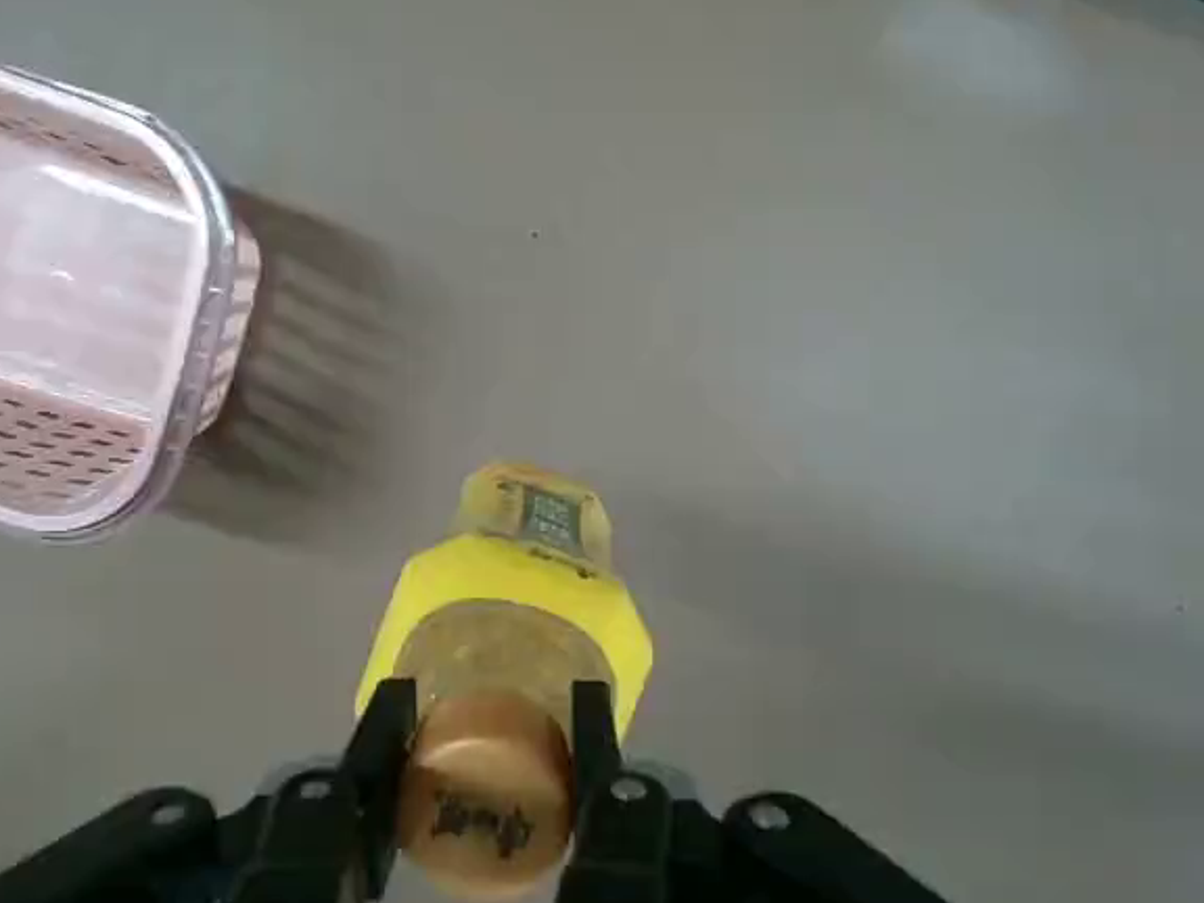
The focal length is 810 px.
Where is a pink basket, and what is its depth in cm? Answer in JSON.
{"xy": [63, 268], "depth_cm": 51.0}
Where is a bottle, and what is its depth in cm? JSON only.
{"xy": [508, 613], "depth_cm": 17.0}
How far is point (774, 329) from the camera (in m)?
0.557
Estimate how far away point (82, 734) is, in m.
0.569
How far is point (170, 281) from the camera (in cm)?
51.6
